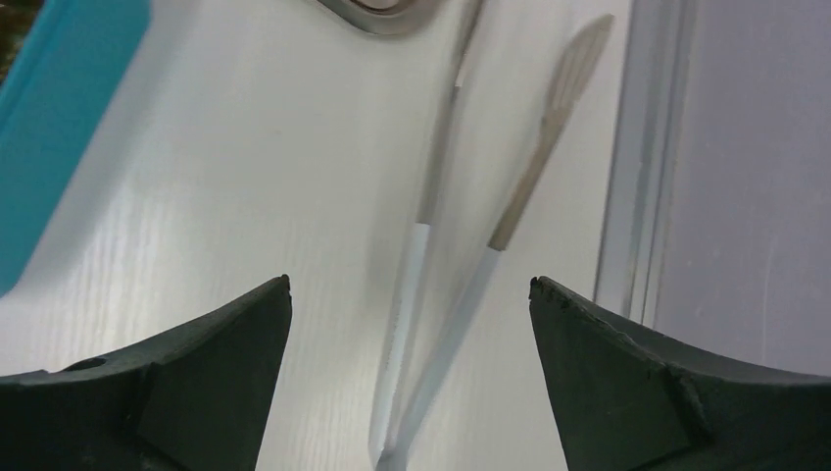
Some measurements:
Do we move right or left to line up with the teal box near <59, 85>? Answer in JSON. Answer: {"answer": "left"}
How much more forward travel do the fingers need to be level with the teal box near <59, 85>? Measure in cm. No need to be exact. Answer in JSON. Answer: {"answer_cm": 8}
